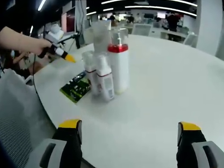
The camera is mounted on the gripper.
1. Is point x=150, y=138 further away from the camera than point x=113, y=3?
No
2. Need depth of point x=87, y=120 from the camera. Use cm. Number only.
19.8
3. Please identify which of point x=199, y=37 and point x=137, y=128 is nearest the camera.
point x=137, y=128
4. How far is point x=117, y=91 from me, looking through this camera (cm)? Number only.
24.3
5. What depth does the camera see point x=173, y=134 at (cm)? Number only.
13.7
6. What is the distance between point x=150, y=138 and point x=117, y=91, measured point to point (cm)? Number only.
14.2
